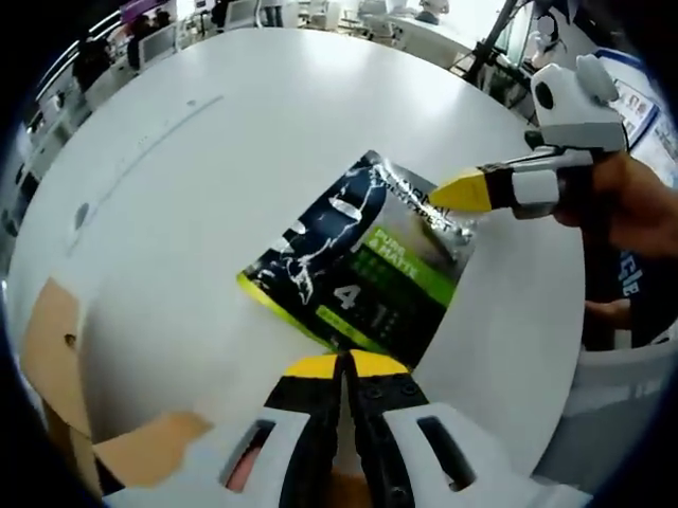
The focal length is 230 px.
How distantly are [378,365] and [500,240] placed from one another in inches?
6.60

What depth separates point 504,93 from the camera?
1110 mm

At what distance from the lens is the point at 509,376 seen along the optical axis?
129 millimetres

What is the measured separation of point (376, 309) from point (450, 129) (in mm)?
246

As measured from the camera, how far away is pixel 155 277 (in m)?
0.121

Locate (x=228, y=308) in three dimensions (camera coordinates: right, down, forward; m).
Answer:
(-0.074, 0.035, 0.124)

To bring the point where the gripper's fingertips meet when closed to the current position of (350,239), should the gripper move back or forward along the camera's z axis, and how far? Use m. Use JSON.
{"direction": "forward", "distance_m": 0.024}

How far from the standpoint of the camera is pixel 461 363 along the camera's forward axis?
0.130m

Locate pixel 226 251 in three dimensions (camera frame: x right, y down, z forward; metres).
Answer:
(-0.082, -0.001, 0.138)

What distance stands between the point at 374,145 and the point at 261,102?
5.85 inches

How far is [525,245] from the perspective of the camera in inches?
7.14

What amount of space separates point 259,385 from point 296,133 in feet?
0.683

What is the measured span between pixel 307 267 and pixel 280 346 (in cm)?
5.2

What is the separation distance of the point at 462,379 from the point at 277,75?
411 mm

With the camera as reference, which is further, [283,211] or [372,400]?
[283,211]

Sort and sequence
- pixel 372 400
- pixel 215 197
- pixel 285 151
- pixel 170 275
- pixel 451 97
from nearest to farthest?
pixel 372 400 → pixel 170 275 → pixel 215 197 → pixel 285 151 → pixel 451 97

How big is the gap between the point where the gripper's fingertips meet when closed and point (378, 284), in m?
0.042

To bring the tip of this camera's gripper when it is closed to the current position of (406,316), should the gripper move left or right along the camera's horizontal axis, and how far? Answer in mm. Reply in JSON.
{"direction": "right", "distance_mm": 40}

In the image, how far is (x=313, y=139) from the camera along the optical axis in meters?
0.188

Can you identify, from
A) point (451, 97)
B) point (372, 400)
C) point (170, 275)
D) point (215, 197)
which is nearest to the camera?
point (372, 400)

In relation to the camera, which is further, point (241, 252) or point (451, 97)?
point (451, 97)

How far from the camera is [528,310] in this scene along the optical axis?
0.503ft

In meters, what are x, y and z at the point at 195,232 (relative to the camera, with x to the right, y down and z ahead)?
(-0.112, -0.016, 0.139)

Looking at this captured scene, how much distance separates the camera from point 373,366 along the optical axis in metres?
0.091

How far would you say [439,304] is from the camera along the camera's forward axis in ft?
0.463

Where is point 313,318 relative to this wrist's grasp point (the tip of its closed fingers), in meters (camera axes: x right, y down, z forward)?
(-0.017, -0.013, 0.002)
